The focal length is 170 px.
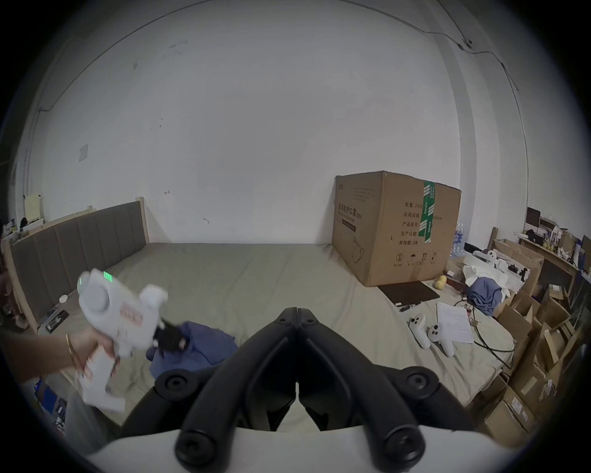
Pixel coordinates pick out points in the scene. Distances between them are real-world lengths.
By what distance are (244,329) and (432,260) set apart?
0.89 meters

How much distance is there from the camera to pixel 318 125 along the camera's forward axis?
1.02 meters

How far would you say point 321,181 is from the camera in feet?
3.77

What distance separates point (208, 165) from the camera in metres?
1.05

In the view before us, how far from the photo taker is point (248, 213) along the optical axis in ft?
3.84

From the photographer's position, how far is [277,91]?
36.53 inches

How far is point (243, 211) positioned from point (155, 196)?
75.0cm

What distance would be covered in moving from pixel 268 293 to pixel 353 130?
1153 mm

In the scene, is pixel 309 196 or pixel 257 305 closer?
pixel 257 305

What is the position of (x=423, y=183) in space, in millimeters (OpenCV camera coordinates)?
(543, -226, 589)

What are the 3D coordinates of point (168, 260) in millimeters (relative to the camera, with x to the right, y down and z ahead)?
(-739, 139, 846)

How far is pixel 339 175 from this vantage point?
3.698 feet

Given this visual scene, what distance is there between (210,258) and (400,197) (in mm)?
1000

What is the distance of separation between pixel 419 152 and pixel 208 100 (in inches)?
65.31

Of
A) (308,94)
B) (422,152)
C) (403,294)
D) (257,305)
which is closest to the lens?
(257,305)

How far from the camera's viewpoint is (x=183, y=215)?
3.699 feet

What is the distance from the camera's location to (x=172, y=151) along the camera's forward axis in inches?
38.68

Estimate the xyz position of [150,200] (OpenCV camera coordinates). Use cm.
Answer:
(-114.3, -28.7, 106.0)

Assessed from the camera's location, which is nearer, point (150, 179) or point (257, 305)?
point (257, 305)

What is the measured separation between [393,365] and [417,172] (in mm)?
1394

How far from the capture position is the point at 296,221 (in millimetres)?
1217

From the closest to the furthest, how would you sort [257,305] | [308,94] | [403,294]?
[257,305] → [403,294] → [308,94]

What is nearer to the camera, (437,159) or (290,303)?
(290,303)
